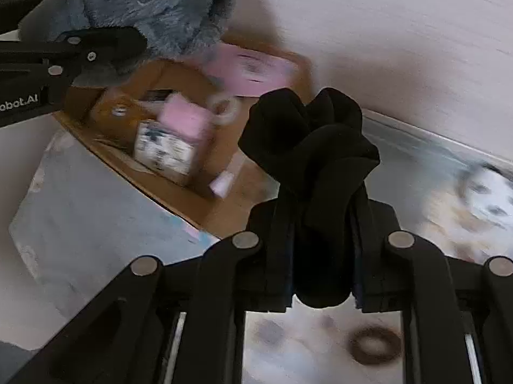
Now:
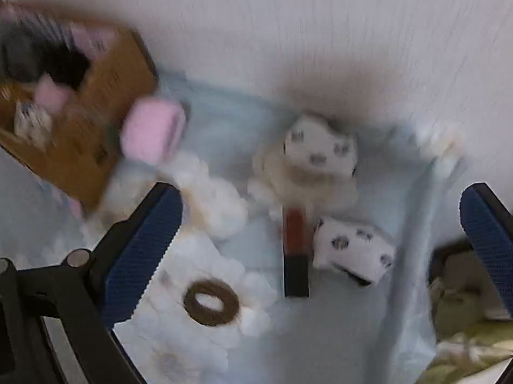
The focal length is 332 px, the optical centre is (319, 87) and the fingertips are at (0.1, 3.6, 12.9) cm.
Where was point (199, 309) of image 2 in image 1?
[362, 350]
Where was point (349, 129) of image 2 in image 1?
out of view
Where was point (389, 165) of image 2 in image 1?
out of view
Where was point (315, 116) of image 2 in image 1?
[491, 169]
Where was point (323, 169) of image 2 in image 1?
[499, 220]
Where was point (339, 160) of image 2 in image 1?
[511, 211]
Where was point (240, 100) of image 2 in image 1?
[413, 145]
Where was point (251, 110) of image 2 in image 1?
[420, 154]
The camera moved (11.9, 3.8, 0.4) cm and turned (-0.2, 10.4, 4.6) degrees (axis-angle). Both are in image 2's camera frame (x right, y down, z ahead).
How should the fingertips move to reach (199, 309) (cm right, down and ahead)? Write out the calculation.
In image 1: (362, 350)
Lens distortion: too large to triangulate
Estimated depth ≈ 22.5 cm
Right of the camera ≈ -10.3 cm
Down from the camera ≈ 19.1 cm
Offset = (right, down, depth) - fingertips = (-10.3, 19.1, 22.5) - (0.1, 3.6, 12.9) = (-10.4, 15.5, 9.6) cm
Between the fingers? no
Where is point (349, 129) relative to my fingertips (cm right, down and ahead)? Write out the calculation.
In image 1: out of view, so can't triangulate
Estimated depth ≈ 28.8 cm
Right of the camera = (x - centre x) * depth / focal length = (349 - 319) * 28.8 / 332 = 2.6 cm
Down from the camera = (y - centre y) * depth / focal length = (129 - 87) * 28.8 / 332 = 3.6 cm
Offset = (right, down, depth) - fingertips = (2.6, 3.6, 28.8) - (0.1, 3.6, 12.9) = (2.5, 0.0, 15.9) cm
Between the fingers? no
